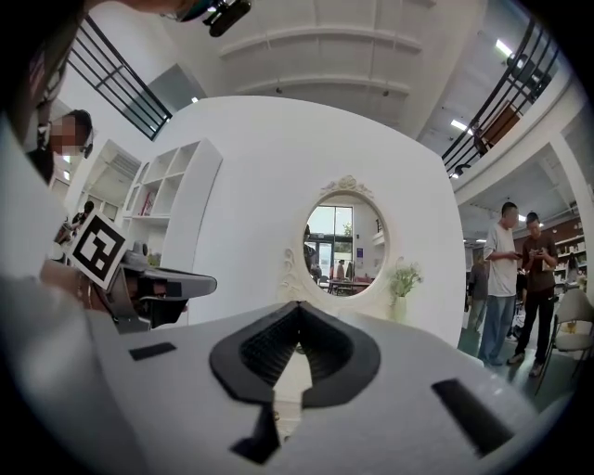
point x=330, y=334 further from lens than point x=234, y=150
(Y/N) N.
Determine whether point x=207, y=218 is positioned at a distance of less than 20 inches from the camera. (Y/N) N.
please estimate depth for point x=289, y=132 38.9 inches.
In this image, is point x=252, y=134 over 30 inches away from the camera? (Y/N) Y.
